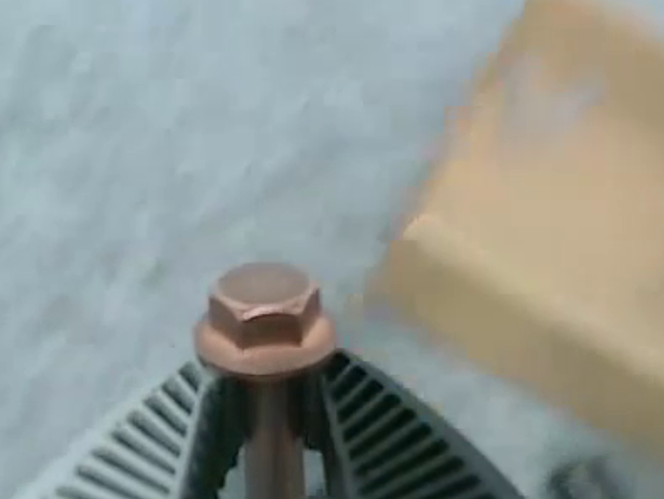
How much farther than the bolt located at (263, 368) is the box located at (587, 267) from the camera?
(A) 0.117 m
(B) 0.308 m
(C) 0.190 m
(C)

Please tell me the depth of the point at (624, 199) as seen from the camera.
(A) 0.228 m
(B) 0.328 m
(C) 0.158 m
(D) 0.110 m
(B)

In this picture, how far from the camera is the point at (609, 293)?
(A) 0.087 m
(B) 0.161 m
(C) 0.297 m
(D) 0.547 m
(C)

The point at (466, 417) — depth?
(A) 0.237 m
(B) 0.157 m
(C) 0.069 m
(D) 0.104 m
(A)

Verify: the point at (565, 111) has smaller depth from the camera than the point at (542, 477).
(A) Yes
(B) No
(B)

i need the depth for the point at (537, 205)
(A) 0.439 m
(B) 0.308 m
(B)

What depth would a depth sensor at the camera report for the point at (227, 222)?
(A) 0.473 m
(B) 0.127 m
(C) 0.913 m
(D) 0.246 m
(D)

